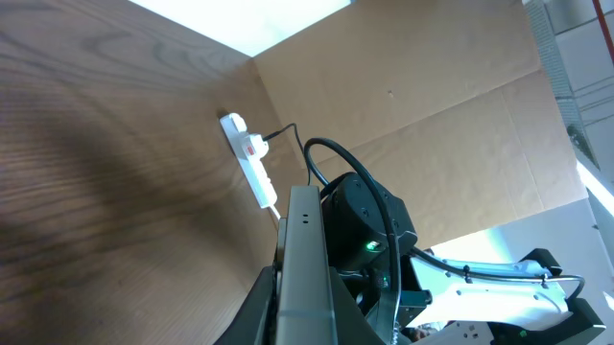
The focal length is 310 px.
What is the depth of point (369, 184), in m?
0.222
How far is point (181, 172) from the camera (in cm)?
45.3
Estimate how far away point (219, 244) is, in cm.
47.1
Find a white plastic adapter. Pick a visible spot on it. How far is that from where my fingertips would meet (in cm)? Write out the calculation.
Where the fingertips would meet: at (306, 283), depth ~ 9.5 cm
White plastic adapter: at (250, 148), depth ~ 61.9 cm
Forward = object depth - fingertip depth = 61.9 - 9.5 = 52.4 cm
Right of the fingertips ~ -11.5 cm
Down from the fingertips ~ -8.3 cm
Distance = sqrt(forward**2 + right**2 + down**2) = sqrt(52.4**2 + (-11.5)**2 + (-8.3)**2) = 54.3 cm
